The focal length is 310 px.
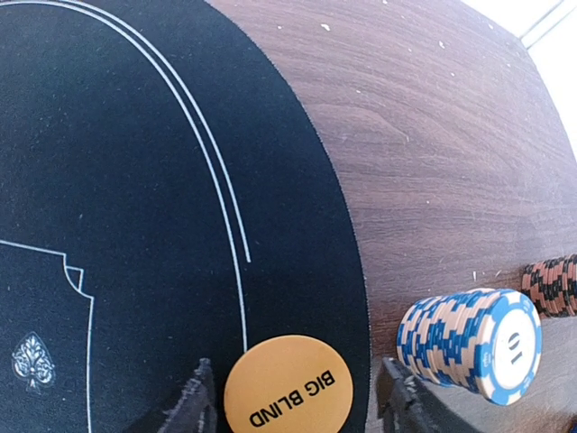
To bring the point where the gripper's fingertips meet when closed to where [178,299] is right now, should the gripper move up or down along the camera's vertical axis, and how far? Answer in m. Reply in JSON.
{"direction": "up", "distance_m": 0.025}

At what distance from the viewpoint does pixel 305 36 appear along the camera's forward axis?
6.28 inches

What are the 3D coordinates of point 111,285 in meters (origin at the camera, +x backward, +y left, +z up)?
(-0.094, 0.065, -0.025)

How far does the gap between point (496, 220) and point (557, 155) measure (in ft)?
0.564

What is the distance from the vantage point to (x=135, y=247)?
0.329 feet

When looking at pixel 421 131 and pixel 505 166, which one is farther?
pixel 505 166

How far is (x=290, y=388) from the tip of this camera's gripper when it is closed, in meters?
0.009

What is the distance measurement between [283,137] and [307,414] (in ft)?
0.371

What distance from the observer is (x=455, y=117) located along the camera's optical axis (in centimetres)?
17.9

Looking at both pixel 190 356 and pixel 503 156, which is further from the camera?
pixel 503 156

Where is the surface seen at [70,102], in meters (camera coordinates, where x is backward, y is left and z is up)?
(-0.106, 0.100, 0.050)

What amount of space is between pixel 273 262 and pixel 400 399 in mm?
66

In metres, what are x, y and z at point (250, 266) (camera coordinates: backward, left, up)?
(-0.111, 0.016, -0.019)

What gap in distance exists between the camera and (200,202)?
11.2 centimetres

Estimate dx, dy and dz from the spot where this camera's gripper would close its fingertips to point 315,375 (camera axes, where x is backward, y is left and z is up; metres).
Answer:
(-0.009, -0.006, -0.004)

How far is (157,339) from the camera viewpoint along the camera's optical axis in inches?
3.67

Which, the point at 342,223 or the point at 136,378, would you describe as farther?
the point at 342,223

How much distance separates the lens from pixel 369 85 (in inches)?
6.36

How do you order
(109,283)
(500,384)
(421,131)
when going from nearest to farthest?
(500,384) → (109,283) → (421,131)

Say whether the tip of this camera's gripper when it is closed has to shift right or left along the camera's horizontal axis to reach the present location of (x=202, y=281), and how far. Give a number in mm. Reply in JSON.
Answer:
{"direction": "left", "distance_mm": 34}

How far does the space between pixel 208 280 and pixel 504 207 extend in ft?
0.605

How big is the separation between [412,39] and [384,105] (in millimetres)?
90

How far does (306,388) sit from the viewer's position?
9.9 cm

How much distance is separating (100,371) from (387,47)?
23.5 cm

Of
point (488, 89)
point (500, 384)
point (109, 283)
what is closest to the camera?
point (500, 384)

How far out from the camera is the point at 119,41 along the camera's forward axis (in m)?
0.122

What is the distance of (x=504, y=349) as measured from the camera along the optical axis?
0.076m
